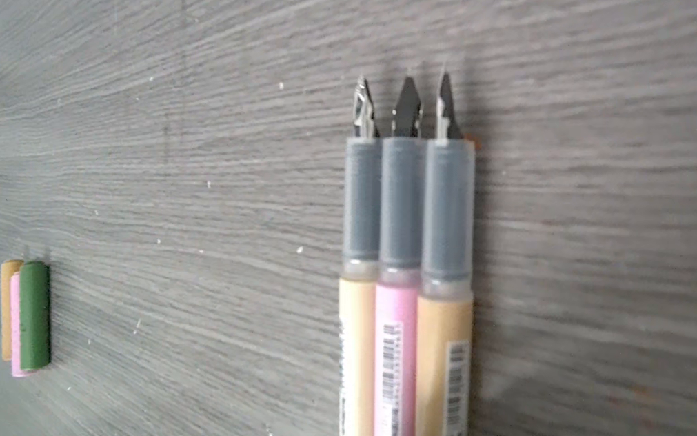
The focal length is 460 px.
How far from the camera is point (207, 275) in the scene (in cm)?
17.9

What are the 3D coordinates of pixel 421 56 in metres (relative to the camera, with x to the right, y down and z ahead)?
(0.018, -0.036, 0.107)

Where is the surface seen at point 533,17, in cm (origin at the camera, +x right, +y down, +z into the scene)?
(3.7, -3.7, 8.6)

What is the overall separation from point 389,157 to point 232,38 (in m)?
0.090

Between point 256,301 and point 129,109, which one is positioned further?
point 129,109

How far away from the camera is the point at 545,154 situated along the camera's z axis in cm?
8.5

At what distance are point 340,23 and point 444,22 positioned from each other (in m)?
0.035

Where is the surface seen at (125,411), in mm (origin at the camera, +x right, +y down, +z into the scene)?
(-96, 80, 232)

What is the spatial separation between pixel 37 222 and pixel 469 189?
0.306 meters

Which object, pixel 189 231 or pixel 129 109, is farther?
pixel 129 109

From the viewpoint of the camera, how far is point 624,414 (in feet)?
0.250

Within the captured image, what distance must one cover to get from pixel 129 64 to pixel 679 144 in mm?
217

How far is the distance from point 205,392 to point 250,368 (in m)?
0.031

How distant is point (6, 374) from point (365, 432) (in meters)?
0.363

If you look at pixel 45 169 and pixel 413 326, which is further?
pixel 45 169

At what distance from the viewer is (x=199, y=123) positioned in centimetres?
18.0

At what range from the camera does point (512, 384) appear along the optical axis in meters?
0.092

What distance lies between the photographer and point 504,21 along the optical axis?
0.091 meters

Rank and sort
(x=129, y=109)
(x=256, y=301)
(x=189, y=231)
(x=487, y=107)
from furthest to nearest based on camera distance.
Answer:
(x=129, y=109) > (x=189, y=231) > (x=256, y=301) > (x=487, y=107)

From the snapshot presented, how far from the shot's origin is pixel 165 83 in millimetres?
197

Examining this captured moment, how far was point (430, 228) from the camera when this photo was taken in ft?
0.305

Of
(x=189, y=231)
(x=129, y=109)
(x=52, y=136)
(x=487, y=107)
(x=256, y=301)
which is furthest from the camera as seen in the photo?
(x=52, y=136)

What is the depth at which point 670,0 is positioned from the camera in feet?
0.225
